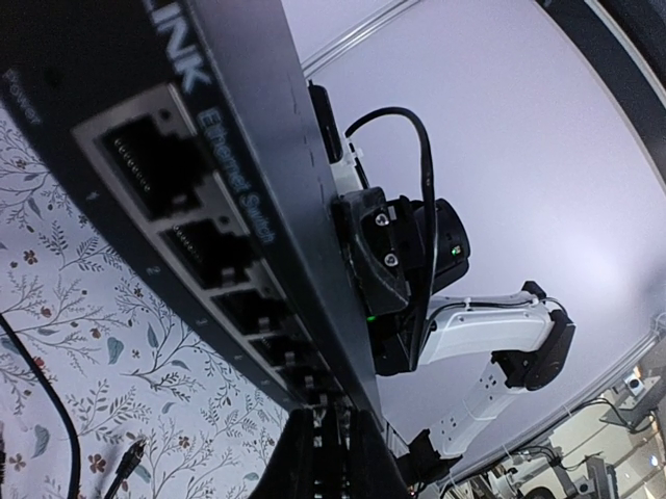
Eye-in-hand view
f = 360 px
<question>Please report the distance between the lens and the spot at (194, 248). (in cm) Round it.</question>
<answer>~6 cm</answer>
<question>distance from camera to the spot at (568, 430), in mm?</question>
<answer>~668 mm</answer>
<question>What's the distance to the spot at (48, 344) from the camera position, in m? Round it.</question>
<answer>~0.23 m</answer>
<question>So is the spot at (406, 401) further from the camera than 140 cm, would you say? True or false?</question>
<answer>false</answer>
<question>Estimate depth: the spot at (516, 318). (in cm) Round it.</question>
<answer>~34 cm</answer>
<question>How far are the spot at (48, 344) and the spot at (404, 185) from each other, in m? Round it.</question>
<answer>~0.69 m</answer>
